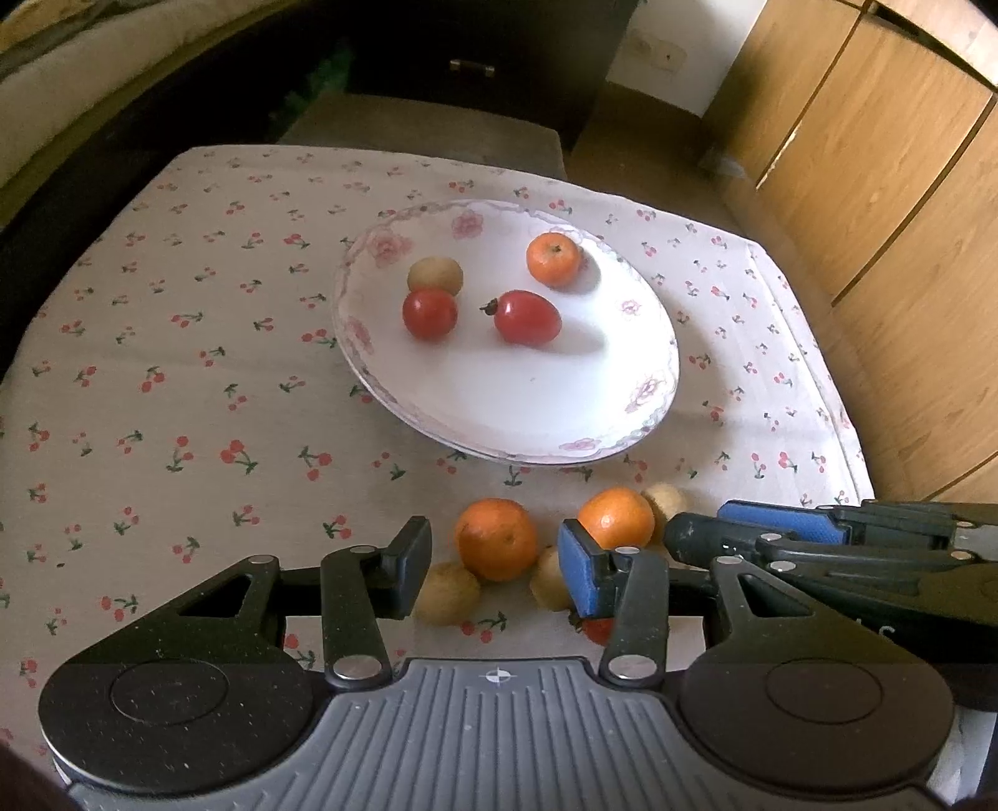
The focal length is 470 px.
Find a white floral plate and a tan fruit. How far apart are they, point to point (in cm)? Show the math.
White floral plate: pixel (529, 400), depth ≈ 23.8 cm
Tan fruit: pixel (436, 276), depth ≈ 23.9 cm
Offset across the image ≈ 8.3 cm
Depth offset = 23.9 - 23.8 = 0.1 cm
Total distance = sqrt(offset across the image^2 + depth offset^2) = sqrt(8.3^2 + 0.1^2) = 8.3 cm
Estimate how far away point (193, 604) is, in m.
0.070
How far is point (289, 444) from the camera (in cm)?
19.9
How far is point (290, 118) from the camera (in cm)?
63.2
